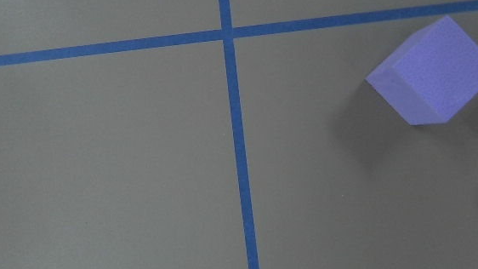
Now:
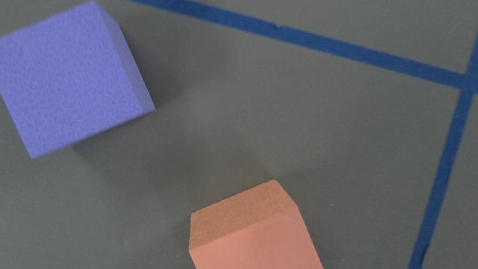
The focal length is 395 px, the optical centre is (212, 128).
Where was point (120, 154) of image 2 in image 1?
hidden
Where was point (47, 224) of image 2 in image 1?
[403, 180]
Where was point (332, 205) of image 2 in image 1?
out of view
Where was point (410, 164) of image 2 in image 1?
out of view
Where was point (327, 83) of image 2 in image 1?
out of view
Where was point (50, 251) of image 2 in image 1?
[411, 199]
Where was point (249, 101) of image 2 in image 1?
out of view
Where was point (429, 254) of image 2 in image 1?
out of view
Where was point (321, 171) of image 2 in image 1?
out of view
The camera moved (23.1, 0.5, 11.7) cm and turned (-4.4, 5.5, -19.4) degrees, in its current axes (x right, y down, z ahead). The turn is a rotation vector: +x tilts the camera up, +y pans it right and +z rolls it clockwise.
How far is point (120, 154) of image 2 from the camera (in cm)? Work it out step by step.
Same point in image 1: hidden, so can't triangulate
Depth ~ 26.6 cm
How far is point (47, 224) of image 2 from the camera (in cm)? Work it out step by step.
Same point in image 1: (403, 180)
Lens distortion: small
Corrected for the turn = (403, 180) rotated by (4.4, -5.5, 19.4) degrees = (335, 200)
Parallax in x = 335 - 47 = 288 px
Pixels from centre = 335 - 212 = 123 px
Depth = (focal length * move right - pixels from centre * move ahead) / parallax = (395 * 23.1 - 123 * 11.7) / 288 = (9124.5 - 1439.1) / 288 = 7685.4 / 288 = 26.7 cm
